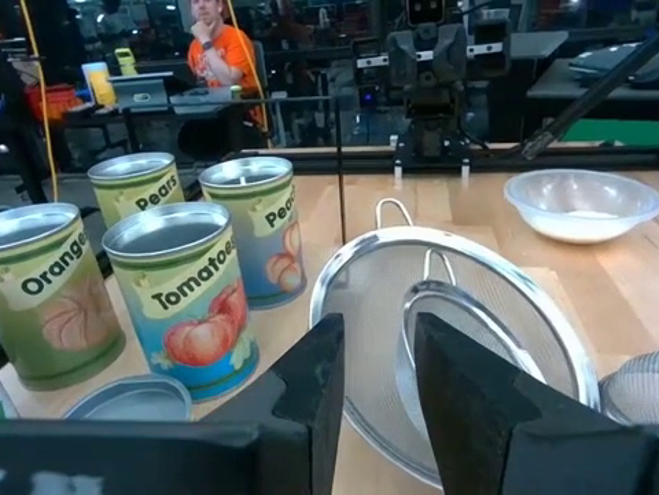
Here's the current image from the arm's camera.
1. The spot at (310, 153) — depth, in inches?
33.0in.
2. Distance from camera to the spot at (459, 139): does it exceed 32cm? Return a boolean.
True
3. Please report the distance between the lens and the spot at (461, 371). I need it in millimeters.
74mm.
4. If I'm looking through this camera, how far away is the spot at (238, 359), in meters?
0.264m.
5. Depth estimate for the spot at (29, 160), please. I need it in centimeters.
240.8cm.
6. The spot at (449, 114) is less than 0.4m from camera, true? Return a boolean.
False
